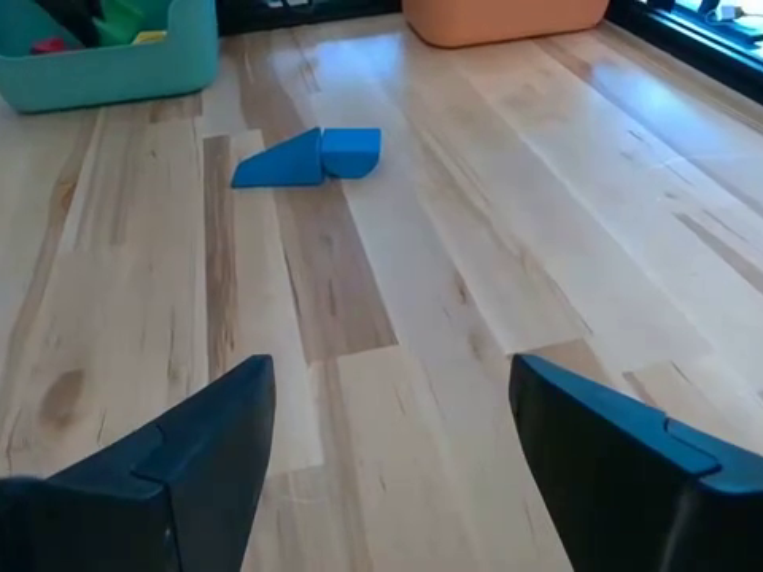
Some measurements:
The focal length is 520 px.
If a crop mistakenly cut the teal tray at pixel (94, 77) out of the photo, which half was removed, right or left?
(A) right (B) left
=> (B)
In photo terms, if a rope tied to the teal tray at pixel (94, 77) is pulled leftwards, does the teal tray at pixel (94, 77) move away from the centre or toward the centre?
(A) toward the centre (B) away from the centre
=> (B)
